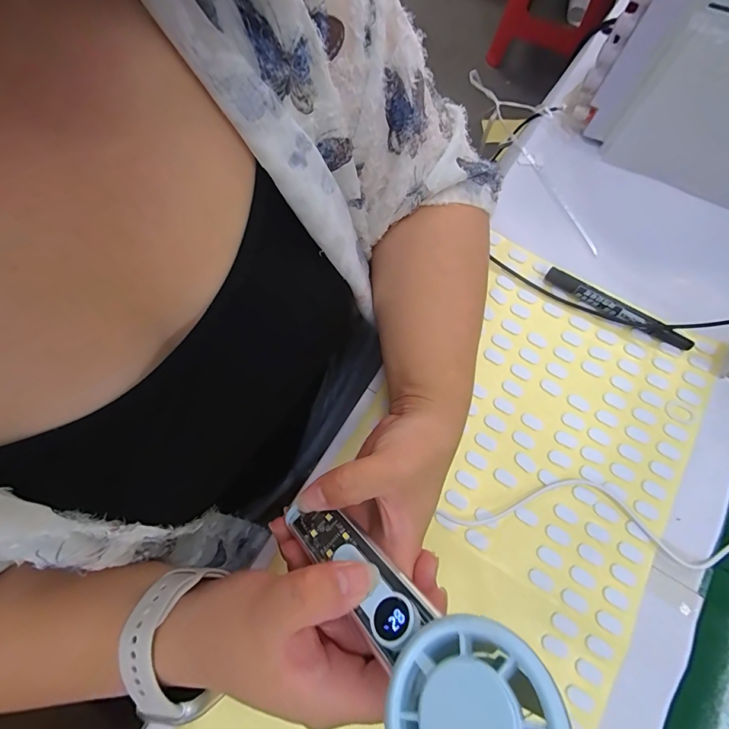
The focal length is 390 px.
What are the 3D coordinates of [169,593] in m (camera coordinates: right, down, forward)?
(-0.103, 0.121, 0.204)

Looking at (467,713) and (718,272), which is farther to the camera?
(718,272)

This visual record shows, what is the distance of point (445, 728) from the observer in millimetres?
121

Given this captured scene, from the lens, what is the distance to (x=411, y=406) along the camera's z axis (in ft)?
0.832

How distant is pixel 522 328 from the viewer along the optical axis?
0.344m

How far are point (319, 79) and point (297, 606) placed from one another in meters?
0.239

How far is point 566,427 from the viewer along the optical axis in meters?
0.316

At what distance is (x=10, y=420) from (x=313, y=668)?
0.552ft

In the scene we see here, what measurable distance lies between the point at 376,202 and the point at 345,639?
0.891 feet

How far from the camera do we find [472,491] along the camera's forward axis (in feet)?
0.981

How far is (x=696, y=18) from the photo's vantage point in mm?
295

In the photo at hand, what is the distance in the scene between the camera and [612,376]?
0.332 meters

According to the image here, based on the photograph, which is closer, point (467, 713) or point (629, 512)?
point (467, 713)

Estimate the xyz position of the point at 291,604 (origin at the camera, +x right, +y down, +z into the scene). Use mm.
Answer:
(-30, 98, 158)

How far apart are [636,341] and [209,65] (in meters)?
0.370

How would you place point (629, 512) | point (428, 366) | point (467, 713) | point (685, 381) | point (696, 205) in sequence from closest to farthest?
point (467, 713)
point (428, 366)
point (629, 512)
point (685, 381)
point (696, 205)

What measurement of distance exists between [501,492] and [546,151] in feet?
1.139

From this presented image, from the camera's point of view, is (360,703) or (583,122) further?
(583,122)

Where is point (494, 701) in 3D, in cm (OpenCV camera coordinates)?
(4.0, 10.5, 12.1)

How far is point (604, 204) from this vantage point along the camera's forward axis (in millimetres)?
393

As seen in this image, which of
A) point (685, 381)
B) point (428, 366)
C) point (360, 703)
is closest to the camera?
point (360, 703)

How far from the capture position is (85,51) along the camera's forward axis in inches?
5.47

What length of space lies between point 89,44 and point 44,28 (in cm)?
1.2
